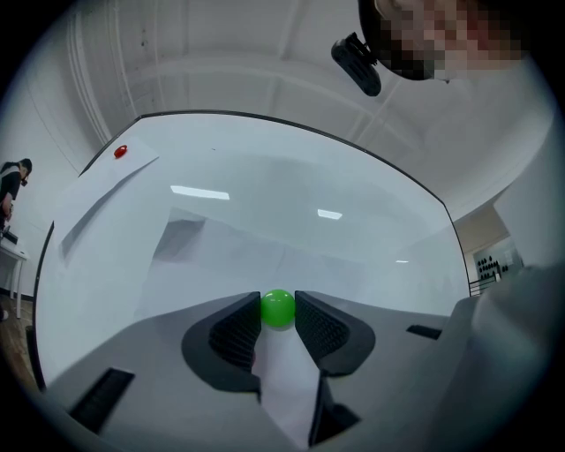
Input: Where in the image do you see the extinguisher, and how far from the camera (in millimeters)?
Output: no extinguisher in this image
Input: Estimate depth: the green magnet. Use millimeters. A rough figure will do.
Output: 102mm
